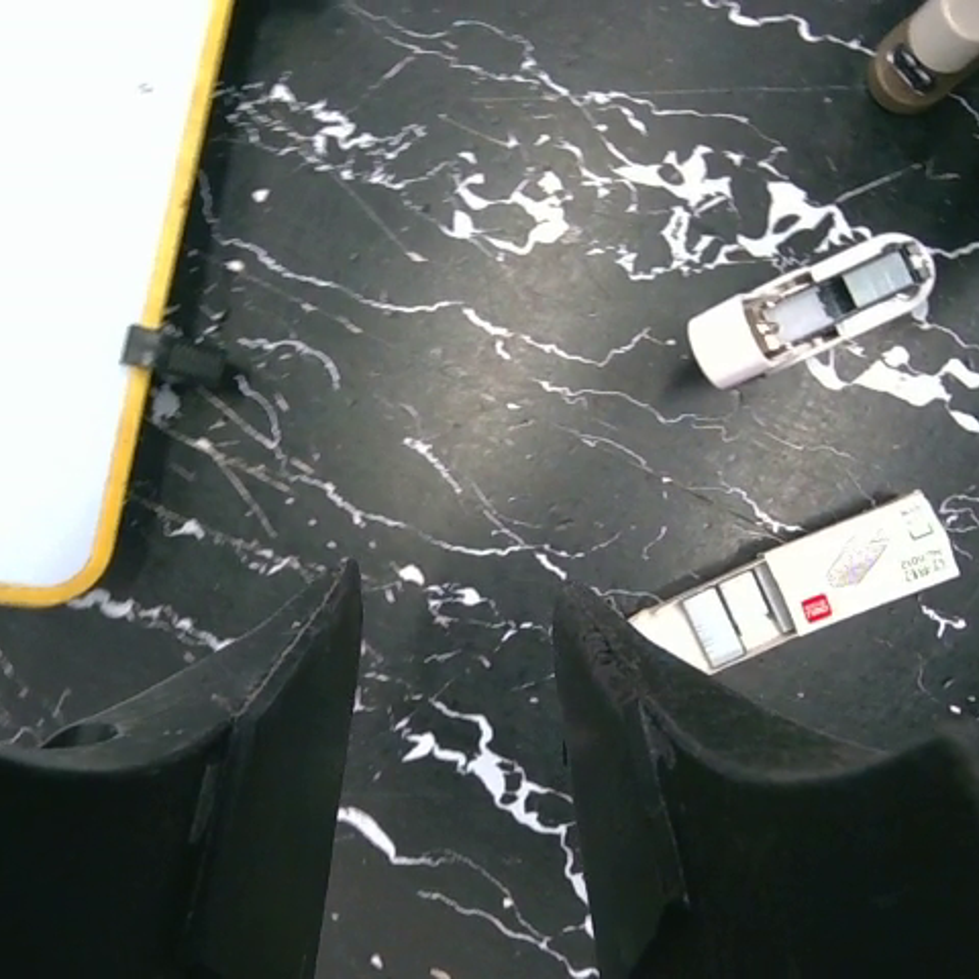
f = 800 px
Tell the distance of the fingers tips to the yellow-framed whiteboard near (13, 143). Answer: 20.1 cm
